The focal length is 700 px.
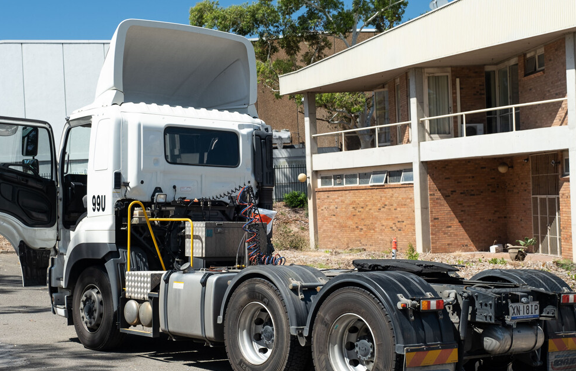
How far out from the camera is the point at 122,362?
27.7 ft

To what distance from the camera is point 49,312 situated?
42.1ft

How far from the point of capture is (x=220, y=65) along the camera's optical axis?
10.9 meters

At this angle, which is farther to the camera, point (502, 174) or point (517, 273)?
point (502, 174)

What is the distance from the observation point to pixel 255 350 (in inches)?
283

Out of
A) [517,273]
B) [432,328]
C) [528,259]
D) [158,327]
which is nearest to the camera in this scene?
[432,328]

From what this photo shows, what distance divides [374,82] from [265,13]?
1042cm

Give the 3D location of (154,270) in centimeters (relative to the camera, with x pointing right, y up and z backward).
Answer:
(-174, -111, -906)

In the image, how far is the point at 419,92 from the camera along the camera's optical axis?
24.1 m

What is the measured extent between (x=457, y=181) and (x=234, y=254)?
1652cm

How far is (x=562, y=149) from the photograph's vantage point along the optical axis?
1919 centimetres

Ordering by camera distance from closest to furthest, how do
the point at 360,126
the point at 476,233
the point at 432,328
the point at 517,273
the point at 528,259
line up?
the point at 432,328, the point at 517,273, the point at 528,259, the point at 476,233, the point at 360,126

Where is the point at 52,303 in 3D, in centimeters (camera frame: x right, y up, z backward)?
(-347, -174, -1018)

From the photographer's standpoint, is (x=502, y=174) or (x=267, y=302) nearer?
(x=267, y=302)

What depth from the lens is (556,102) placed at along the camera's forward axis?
21.0 metres

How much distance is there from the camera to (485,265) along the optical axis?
702 inches

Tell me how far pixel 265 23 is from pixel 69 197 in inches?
1090

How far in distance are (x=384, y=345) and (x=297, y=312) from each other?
3.78 ft

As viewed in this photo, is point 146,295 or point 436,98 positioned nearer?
point 146,295

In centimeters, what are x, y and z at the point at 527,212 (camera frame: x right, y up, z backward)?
(789, -91, -2315)

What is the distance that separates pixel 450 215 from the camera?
23.9 meters

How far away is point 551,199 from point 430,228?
13.1 ft

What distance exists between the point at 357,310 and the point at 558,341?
196 cm
